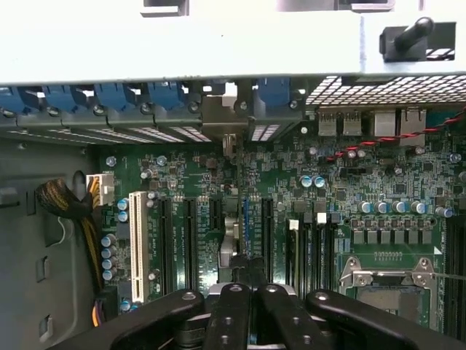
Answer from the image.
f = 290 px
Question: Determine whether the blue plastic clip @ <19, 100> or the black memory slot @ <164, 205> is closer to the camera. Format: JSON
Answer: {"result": "blue plastic clip"}

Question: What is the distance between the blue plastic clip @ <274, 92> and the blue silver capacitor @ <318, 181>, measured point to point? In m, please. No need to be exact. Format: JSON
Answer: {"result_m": 0.13}

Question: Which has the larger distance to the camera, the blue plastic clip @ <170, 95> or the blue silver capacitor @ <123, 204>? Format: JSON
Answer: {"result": "blue silver capacitor"}

